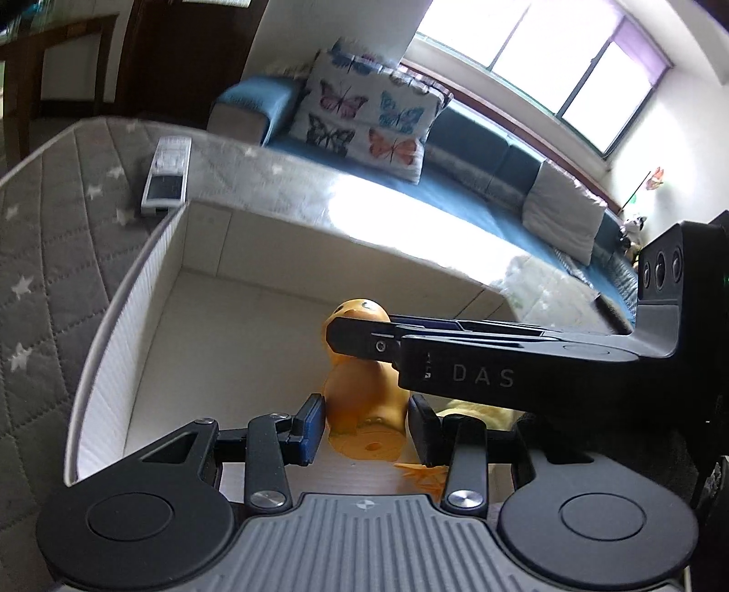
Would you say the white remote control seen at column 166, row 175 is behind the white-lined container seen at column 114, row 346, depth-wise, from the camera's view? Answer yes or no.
yes
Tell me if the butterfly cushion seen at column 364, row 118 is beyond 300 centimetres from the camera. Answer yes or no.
no
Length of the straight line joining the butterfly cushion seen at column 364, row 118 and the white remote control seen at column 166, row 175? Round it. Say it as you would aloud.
one hundred twenty-three centimetres
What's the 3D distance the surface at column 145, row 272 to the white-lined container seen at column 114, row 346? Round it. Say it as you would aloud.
five centimetres
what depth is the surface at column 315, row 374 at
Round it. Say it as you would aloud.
twenty-four centimetres
